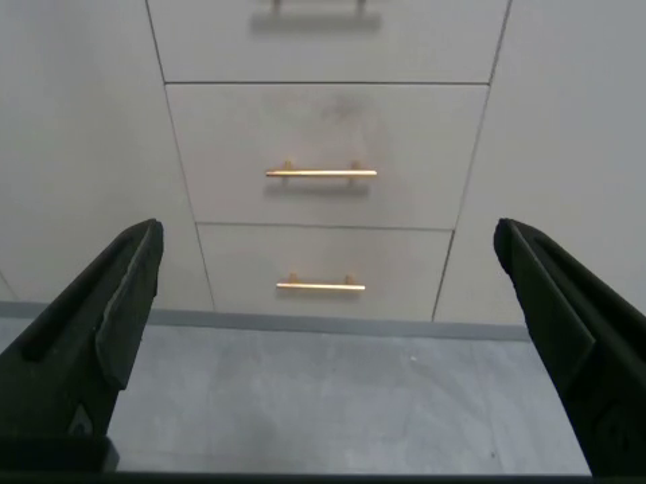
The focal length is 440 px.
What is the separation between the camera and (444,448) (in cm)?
70.7

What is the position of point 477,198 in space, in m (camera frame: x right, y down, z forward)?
(0.202, -0.058, 0.591)

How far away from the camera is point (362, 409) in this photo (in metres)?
0.745

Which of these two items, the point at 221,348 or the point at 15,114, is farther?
the point at 221,348

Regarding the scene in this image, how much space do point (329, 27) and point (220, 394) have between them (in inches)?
23.73

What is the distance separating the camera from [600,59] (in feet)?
1.558

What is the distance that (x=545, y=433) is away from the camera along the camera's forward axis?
0.728 meters

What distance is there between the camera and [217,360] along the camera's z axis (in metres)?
0.797

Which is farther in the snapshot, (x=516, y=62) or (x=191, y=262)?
(x=191, y=262)

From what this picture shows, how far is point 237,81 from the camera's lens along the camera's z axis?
495 millimetres

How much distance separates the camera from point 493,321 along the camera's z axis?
0.754 metres

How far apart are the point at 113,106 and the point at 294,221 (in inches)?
10.75

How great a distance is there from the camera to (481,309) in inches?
28.95

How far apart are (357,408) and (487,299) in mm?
282

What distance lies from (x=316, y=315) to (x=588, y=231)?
0.426 metres

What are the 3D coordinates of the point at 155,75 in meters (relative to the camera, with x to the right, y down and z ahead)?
(-0.194, -0.192, 0.493)

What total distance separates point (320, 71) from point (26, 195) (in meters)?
0.461

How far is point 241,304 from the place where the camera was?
2.440 ft

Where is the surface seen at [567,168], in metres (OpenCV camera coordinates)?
(0.303, -0.091, 0.560)

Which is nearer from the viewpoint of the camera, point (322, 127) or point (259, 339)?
point (322, 127)

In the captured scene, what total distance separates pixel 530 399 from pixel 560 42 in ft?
1.900
